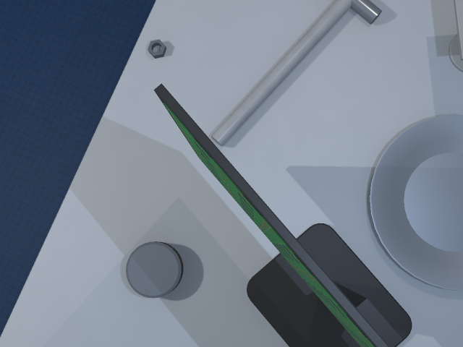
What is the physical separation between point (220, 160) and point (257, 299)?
1.593ft

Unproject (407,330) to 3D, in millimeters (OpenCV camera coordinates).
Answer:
(267, 238, 848)

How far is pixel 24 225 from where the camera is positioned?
5.160ft

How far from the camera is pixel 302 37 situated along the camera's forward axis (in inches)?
35.38

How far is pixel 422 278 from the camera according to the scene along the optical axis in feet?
2.764

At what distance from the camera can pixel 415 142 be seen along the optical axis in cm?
87.6

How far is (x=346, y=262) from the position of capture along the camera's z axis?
86.3 cm

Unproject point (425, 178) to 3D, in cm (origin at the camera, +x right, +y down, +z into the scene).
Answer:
(30.5, 0.9, 88.0)

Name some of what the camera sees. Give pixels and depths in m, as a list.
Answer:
- can [154,269]: 0.849 m

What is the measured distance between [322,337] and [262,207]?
501mm

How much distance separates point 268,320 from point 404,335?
20.6 centimetres

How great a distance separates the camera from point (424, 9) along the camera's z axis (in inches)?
36.08

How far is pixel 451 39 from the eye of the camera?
90.9 cm

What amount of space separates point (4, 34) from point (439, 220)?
134.3cm

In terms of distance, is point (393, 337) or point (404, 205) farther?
point (404, 205)

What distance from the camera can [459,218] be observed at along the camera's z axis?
0.870 m

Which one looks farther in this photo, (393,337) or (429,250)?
(429,250)

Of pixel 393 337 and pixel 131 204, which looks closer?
pixel 393 337
